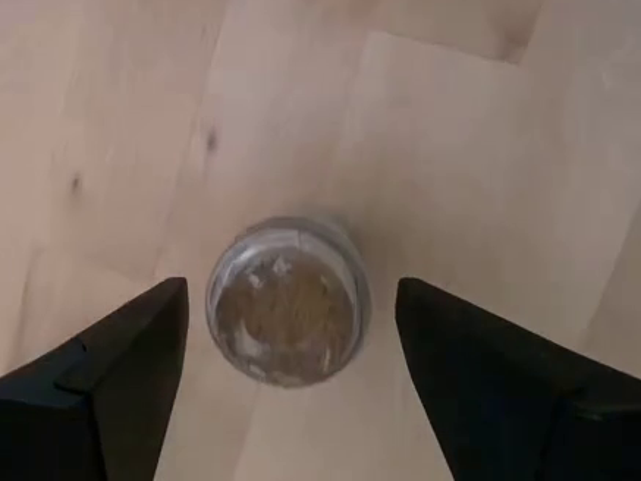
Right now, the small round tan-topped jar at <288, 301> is 0.003 m from the gripper tips.
